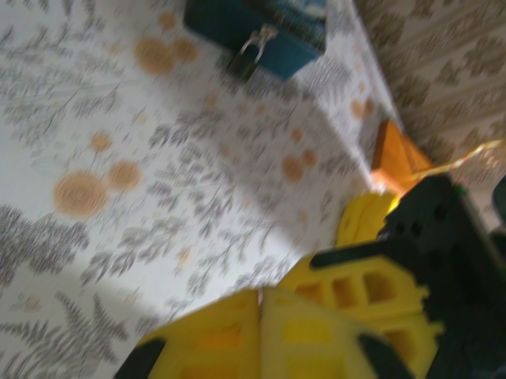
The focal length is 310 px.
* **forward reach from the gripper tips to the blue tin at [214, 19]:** 338 mm
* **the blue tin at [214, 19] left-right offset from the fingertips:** Left: 51 mm
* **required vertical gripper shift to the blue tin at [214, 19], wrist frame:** Up: 95 mm
